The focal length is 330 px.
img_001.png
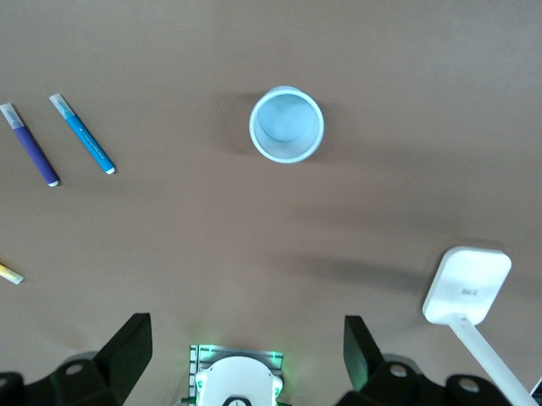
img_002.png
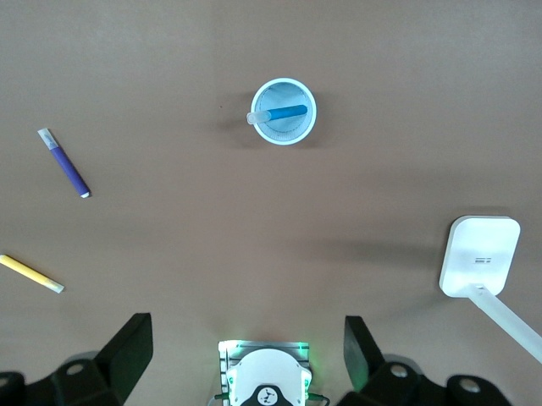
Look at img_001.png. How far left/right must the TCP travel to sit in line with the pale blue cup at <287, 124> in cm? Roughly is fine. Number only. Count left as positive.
-4
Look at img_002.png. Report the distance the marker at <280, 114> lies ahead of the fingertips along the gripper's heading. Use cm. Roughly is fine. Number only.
34
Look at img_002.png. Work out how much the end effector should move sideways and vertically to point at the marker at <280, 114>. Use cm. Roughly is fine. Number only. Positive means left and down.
[-2, -16]
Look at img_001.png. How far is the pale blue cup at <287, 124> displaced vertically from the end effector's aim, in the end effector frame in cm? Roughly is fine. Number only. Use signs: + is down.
-14
